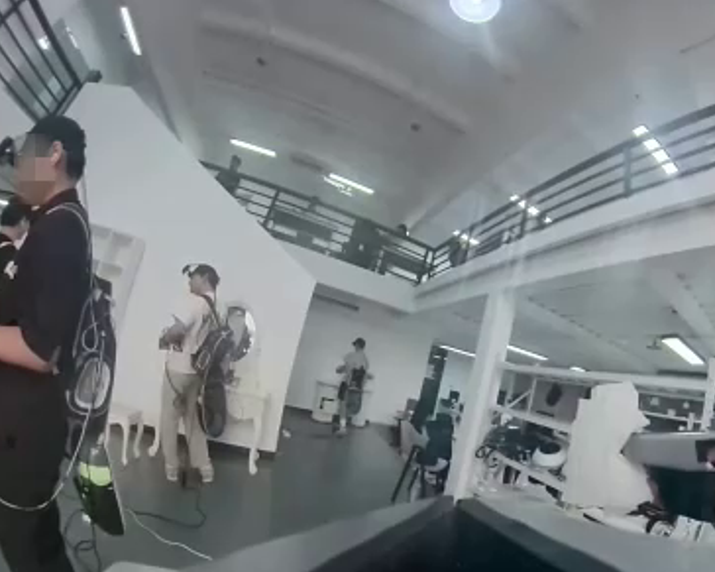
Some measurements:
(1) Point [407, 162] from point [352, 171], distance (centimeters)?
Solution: 144.2
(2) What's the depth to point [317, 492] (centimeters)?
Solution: 242.7
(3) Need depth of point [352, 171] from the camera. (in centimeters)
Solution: 733.8
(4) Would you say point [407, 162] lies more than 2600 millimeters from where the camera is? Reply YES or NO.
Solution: YES
